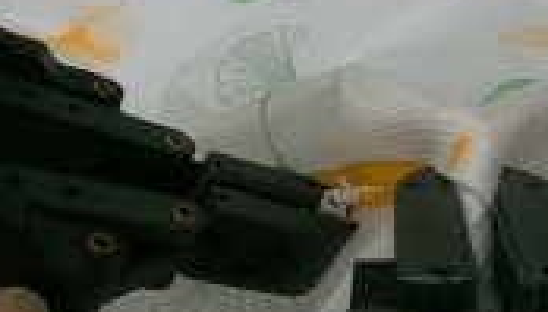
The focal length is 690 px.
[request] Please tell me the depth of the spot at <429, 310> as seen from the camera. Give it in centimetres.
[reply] 7.5 cm.
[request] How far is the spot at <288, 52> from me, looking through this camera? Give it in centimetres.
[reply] 31.2 cm.
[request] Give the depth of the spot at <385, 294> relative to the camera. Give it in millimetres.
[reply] 85 mm.
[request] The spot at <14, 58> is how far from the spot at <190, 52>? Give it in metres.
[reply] 0.158 m.
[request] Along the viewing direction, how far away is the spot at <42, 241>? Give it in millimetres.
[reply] 136 mm.
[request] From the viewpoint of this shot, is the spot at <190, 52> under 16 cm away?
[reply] No.
